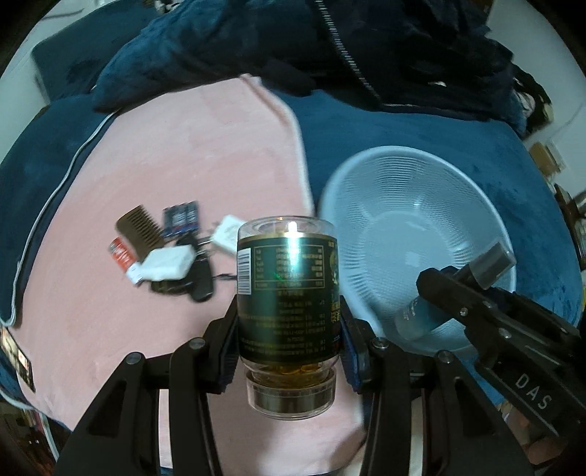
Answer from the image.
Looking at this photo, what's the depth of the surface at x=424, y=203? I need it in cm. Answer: 24.6
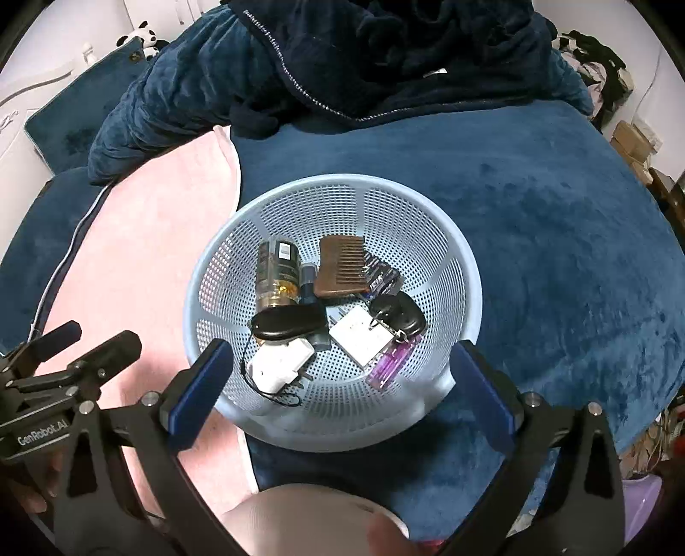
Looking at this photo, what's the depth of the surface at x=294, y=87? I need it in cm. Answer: 32.6
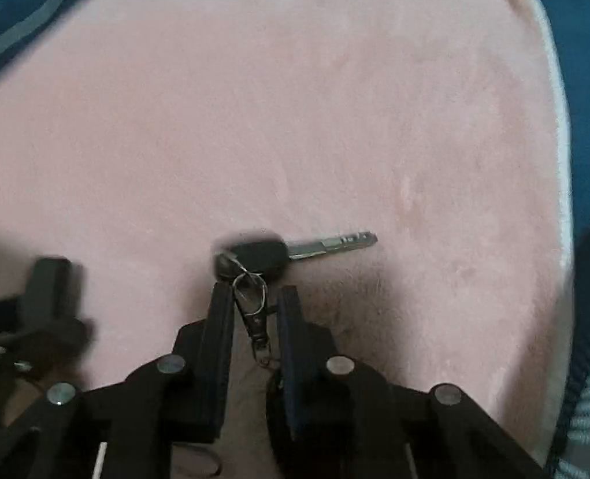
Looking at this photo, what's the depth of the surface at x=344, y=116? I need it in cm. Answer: 15.2
